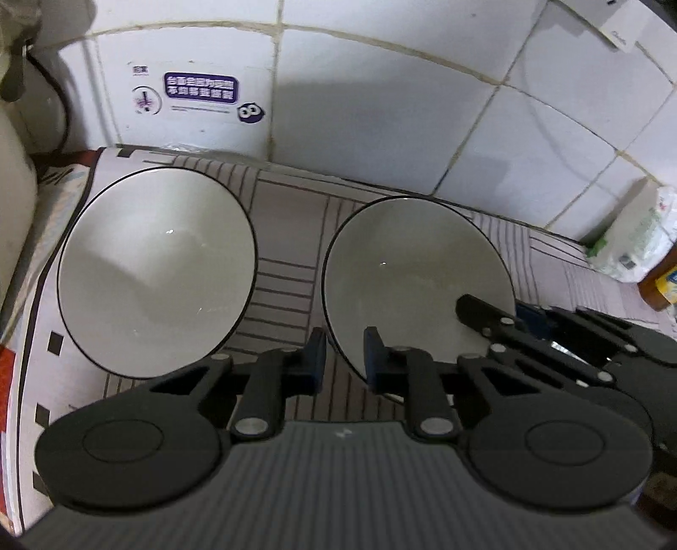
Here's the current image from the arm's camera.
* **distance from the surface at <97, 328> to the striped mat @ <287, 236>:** 14.4 cm
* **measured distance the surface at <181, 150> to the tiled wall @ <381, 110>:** 17.3 cm
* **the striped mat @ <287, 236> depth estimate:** 22.4 cm
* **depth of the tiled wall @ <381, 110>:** 20.7 cm
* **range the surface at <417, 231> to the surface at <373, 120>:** 9.5 cm
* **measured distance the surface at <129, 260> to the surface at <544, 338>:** 26.1 cm
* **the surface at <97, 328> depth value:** 12.9 cm
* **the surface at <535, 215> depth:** 28.7 cm
